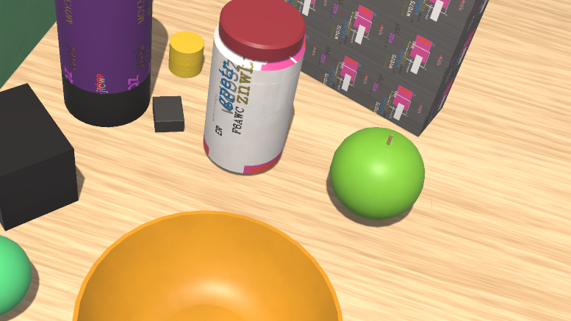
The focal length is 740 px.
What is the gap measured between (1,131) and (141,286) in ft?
0.507

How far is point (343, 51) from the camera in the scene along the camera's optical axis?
0.681 m

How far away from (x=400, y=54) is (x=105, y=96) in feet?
0.842

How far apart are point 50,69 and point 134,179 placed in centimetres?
15.3

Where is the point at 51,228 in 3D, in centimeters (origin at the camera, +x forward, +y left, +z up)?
(56.0, 17.9, -5.2)

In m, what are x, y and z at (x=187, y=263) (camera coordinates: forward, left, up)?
(0.535, 0.072, -0.075)

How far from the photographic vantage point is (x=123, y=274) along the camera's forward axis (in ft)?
1.664

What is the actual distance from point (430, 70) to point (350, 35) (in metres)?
0.080

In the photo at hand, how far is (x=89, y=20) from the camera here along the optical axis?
0.554 metres

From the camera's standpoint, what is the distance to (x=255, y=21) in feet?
1.772

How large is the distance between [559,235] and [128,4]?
407 millimetres

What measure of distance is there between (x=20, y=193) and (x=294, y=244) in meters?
0.203

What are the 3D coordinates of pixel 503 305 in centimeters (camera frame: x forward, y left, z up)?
(57.7, -17.0, -11.4)

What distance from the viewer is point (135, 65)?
60.2 cm

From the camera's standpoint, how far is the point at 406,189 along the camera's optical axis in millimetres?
571

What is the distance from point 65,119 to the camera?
0.637 meters

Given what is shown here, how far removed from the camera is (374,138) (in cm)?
58.0

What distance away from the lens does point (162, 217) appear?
0.520m
